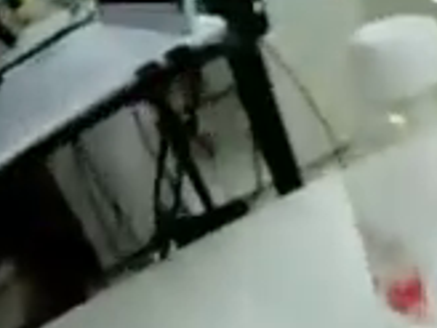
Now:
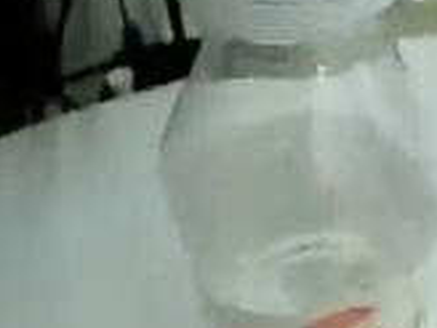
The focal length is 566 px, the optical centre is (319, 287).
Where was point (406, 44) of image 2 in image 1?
[425, 136]
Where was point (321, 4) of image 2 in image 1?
[424, 77]
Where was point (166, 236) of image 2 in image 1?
[305, 305]
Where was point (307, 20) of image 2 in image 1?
[420, 86]
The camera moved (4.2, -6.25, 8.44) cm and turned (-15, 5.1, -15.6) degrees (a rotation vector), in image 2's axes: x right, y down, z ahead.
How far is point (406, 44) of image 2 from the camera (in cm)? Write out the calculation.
Match in image 1: (425, 136)
Lens distortion: too large to triangulate
Depth by eye ≈ 35.6 cm
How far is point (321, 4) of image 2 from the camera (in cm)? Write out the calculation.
Match in image 1: (424, 77)
Lens distortion: too large to triangulate
Depth by eye ≈ 6.9 cm
